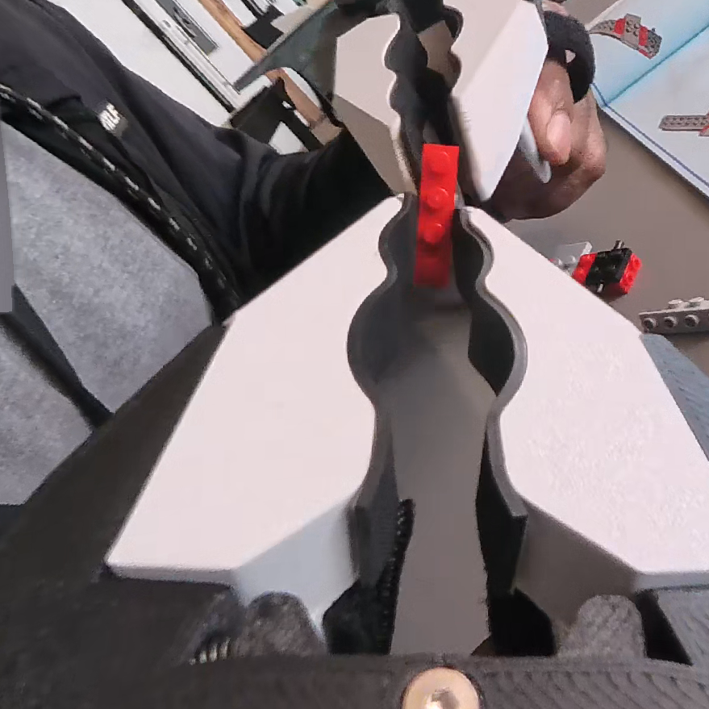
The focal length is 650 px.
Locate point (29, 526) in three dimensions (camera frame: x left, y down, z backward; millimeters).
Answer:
(32, 17, -76)

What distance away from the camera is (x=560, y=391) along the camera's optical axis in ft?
0.276

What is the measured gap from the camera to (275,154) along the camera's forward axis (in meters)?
0.472

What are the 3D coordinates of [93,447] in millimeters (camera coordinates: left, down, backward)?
(29, 10, -83)

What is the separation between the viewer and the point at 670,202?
0.257 m

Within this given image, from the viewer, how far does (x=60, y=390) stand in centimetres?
25.8

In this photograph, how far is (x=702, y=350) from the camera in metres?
0.199

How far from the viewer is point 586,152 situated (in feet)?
0.796

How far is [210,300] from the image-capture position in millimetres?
341

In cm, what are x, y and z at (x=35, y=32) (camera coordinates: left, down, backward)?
(15.7, -16.5, -33.2)

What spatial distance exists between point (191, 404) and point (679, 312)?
0.179m

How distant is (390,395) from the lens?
0.328 metres

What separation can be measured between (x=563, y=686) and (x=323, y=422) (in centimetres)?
4.0

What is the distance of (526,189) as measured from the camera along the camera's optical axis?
0.252 meters
